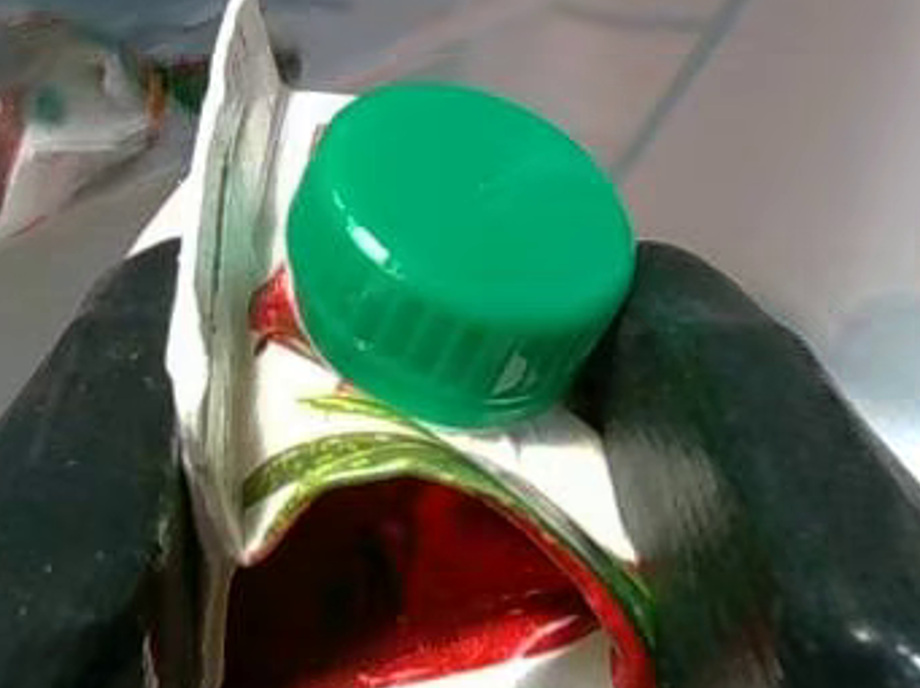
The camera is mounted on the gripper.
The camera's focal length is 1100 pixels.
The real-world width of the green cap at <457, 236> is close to 2.4 cm.
